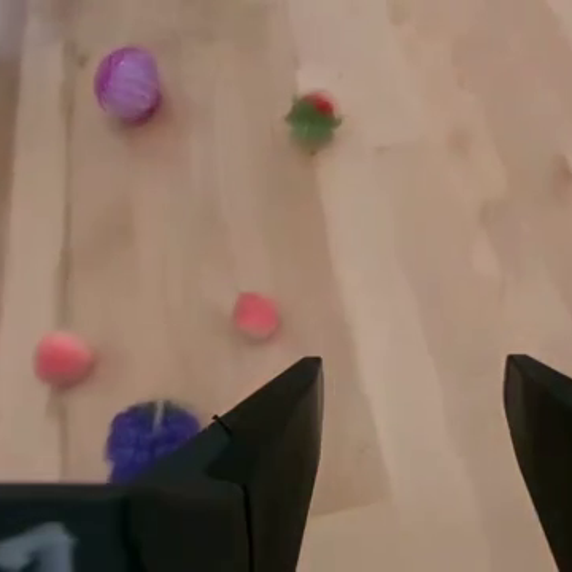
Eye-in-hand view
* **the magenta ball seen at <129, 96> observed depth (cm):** 39.4
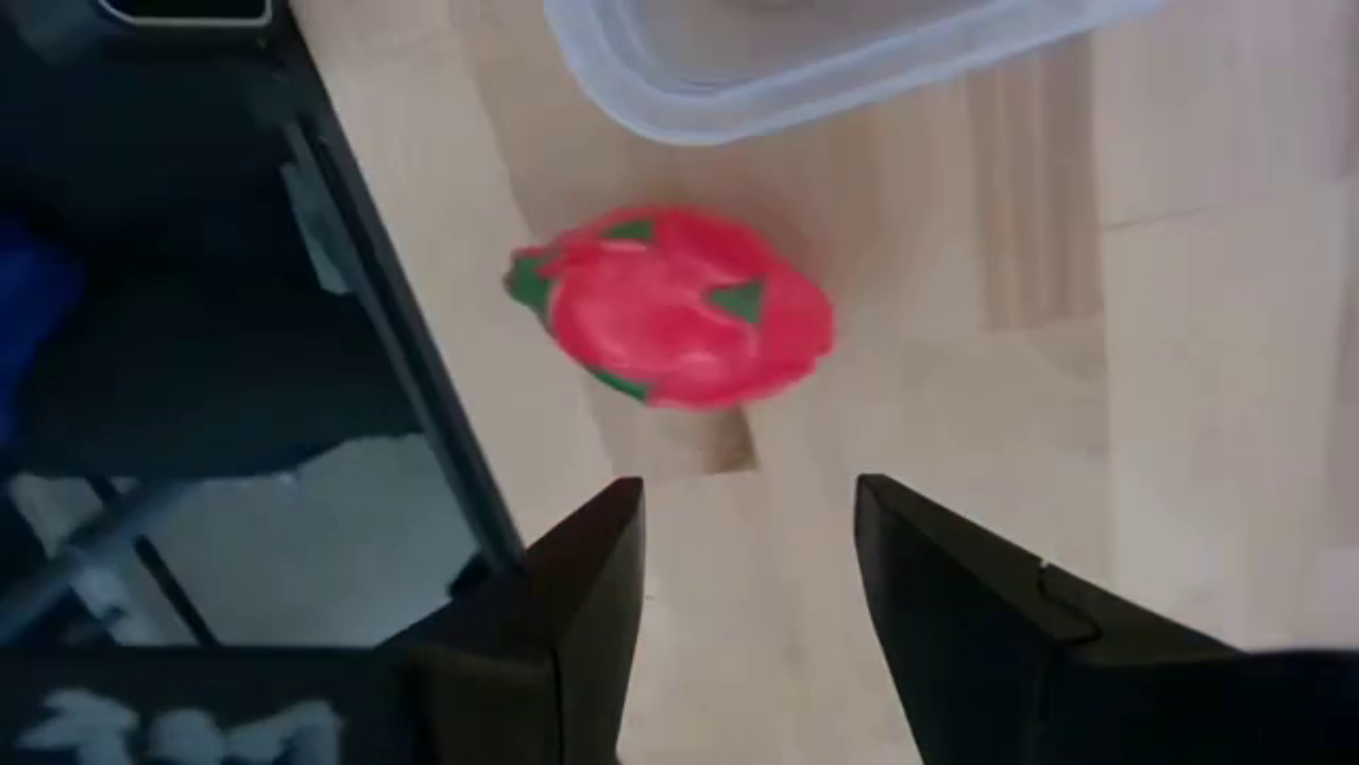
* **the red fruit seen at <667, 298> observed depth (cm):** 14.6
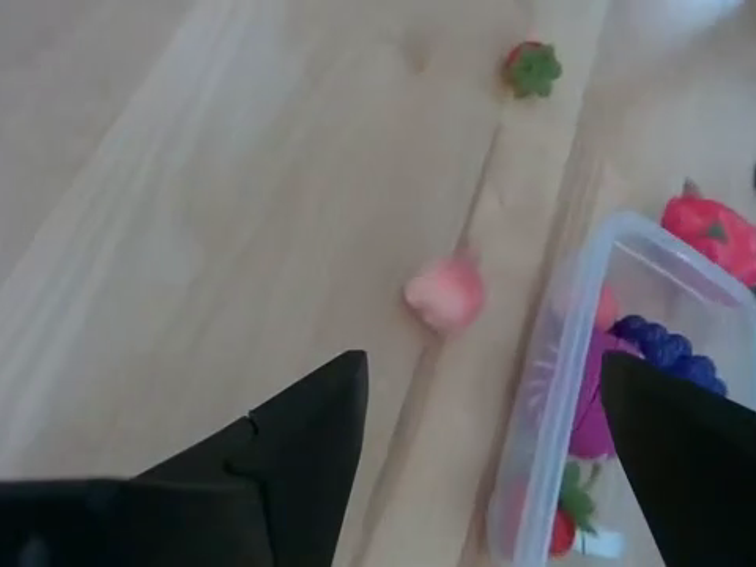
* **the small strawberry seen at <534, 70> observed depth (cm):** 27.0
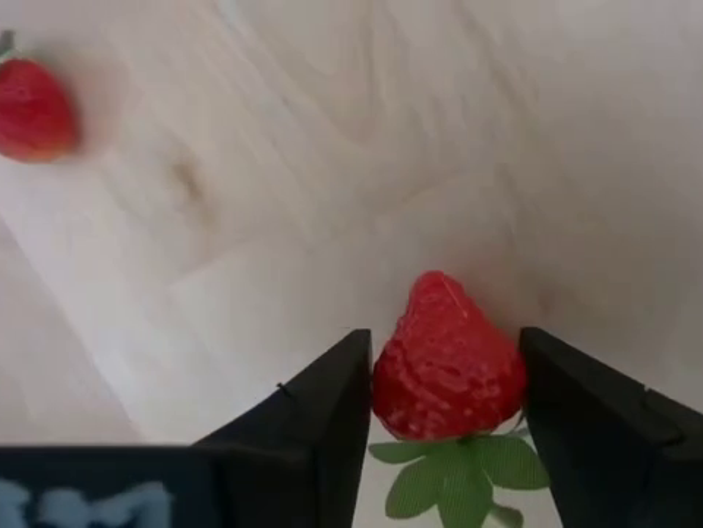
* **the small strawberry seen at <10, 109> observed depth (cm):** 12.2
